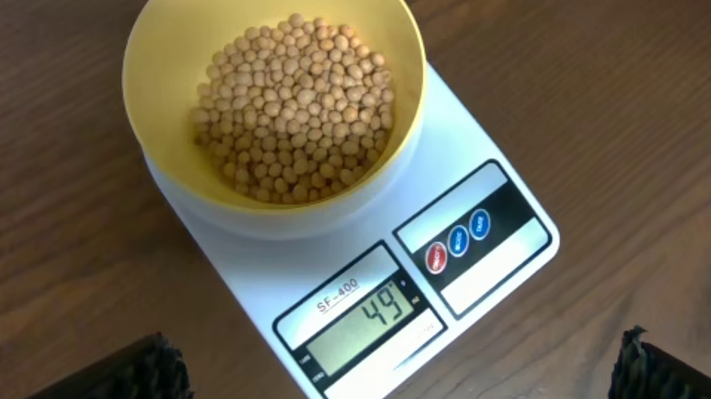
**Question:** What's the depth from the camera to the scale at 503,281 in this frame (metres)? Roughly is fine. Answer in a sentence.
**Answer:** The scale at 503,281 is at a depth of 0.24 m.

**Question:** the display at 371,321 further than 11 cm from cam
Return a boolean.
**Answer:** true

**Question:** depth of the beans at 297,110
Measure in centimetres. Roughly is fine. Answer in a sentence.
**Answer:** The beans at 297,110 appears at a camera distance of 23 cm.

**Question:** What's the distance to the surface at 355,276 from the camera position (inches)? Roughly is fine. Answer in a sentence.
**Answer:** The camera is separated from the surface at 355,276 by 9 in.

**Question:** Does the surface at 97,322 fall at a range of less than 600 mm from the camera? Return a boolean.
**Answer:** true

